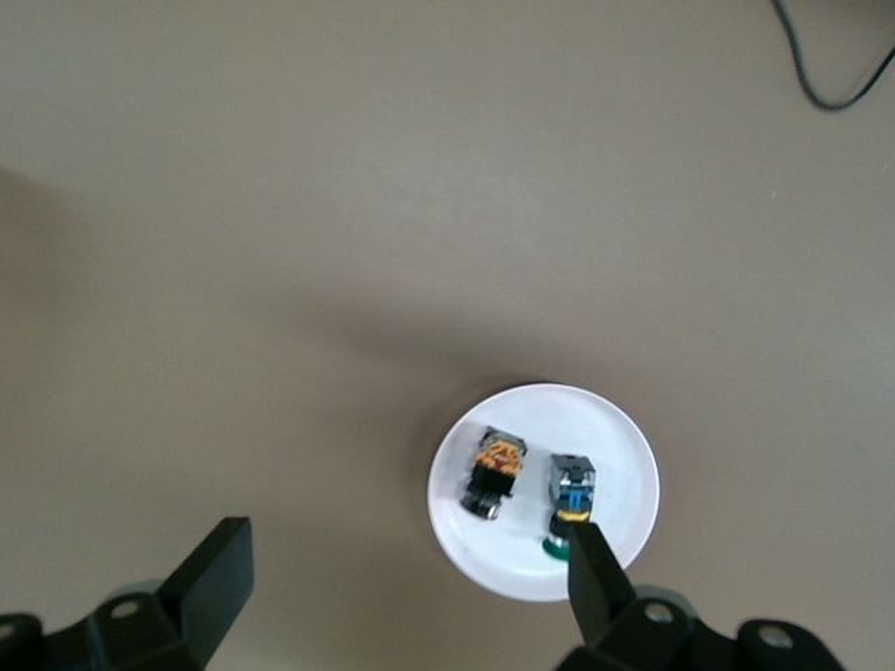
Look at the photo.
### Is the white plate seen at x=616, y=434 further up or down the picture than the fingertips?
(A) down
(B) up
B

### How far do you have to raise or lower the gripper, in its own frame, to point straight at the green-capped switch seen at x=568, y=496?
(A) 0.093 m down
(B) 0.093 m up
A

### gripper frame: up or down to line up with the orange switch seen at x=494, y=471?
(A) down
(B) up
A

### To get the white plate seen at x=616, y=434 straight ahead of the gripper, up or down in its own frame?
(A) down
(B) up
A

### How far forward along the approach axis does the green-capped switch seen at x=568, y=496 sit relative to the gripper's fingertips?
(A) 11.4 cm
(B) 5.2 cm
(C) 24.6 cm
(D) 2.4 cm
C

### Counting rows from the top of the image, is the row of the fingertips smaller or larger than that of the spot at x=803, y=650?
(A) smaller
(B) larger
A

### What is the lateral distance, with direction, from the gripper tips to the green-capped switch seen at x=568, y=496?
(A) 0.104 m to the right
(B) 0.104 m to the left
A

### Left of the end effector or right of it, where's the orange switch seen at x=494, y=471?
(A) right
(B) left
A

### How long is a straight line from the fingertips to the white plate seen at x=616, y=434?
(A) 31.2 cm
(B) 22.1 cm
A

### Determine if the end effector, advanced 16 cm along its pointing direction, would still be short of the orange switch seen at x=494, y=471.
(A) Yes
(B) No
A

